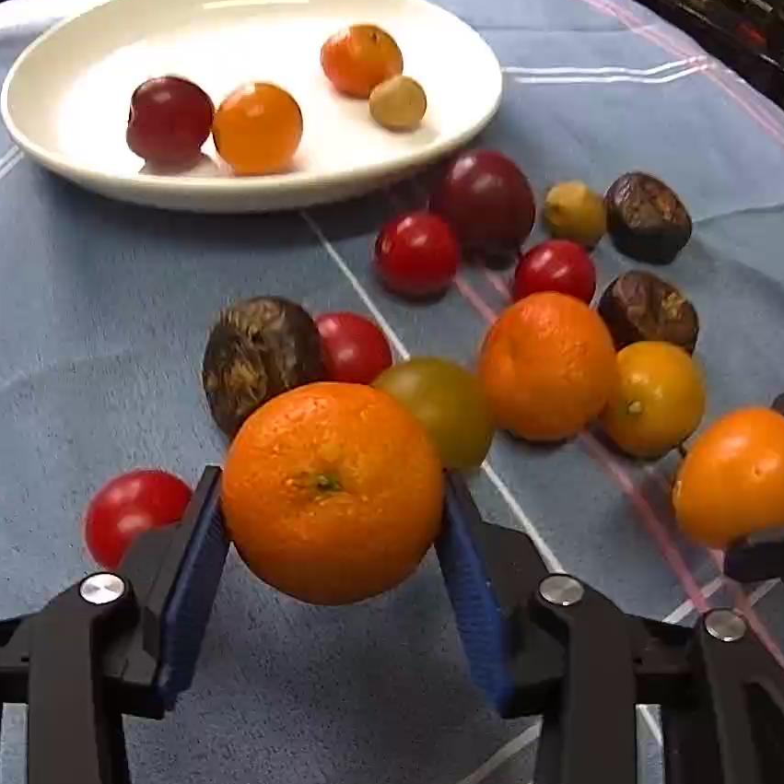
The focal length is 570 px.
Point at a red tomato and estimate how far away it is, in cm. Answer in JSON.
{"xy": [146, 499], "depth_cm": 12.9}
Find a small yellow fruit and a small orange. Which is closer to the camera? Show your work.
Small yellow fruit: pixel (396, 104), depth ≈ 24.5 cm
Small orange: pixel (330, 483), depth ≈ 9.8 cm
Depths: 9.8 < 24.5
Closer to the camera: small orange
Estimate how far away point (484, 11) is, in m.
0.398
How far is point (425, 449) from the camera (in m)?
0.109
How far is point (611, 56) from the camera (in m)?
0.367
